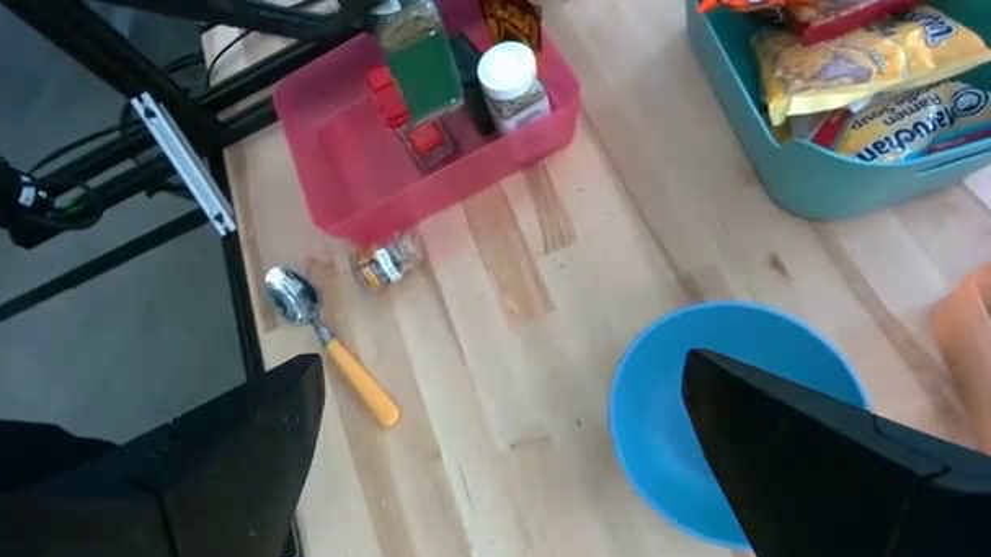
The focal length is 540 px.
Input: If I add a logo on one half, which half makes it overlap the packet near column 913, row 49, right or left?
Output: Right.
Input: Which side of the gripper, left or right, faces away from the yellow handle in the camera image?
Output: Right.
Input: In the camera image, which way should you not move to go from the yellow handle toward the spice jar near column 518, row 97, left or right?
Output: Left.
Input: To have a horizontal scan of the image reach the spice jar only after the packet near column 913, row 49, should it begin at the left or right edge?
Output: Right.
